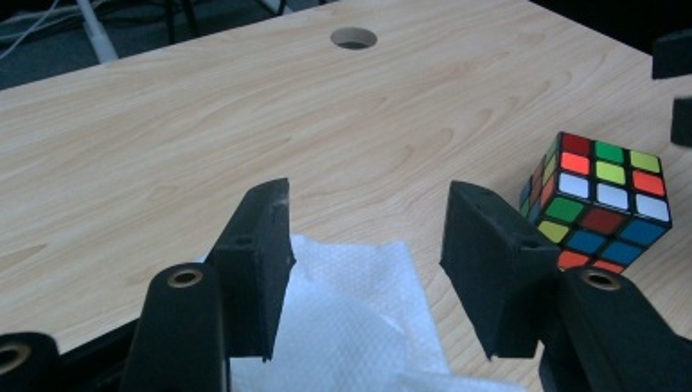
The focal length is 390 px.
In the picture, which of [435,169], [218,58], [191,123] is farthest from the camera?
[218,58]

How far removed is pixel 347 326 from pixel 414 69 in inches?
10.46

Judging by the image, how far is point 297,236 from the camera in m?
0.24

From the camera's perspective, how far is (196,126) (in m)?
0.31

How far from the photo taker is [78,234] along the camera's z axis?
9.27 inches

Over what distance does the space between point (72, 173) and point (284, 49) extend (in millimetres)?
226

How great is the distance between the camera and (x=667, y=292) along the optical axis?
0.764ft

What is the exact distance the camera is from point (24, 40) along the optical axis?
1.52m

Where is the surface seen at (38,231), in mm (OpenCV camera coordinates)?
(-194, 22, 236)

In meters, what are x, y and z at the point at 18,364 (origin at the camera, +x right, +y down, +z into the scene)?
(-0.045, 0.023, 0.051)

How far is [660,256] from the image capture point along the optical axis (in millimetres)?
250

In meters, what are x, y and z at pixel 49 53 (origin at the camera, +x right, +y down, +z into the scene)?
(-1.165, -0.562, 1.475)

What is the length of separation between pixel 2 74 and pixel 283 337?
177.5cm

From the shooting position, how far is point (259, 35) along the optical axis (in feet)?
1.35

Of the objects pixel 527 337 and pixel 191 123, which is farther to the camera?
pixel 191 123

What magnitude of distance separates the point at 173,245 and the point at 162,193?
4.6 centimetres

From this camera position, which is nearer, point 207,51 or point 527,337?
point 527,337

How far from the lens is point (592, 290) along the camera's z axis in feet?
0.22

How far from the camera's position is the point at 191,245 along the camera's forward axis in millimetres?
236

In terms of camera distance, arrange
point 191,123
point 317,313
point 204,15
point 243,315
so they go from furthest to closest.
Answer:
point 204,15 > point 191,123 > point 317,313 > point 243,315

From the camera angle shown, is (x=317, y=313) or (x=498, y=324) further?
(x=317, y=313)

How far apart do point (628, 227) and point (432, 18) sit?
335 millimetres

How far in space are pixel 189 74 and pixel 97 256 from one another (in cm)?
19.9
